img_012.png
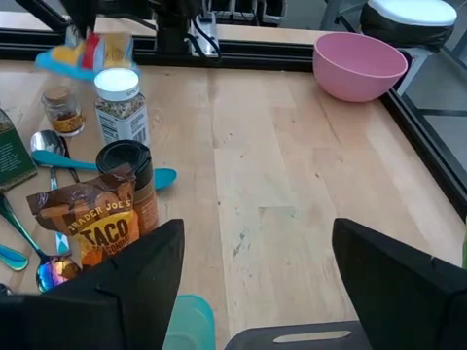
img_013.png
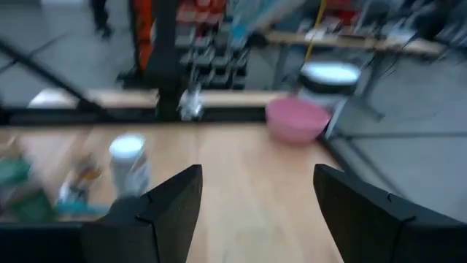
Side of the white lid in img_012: left.
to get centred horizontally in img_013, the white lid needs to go right.
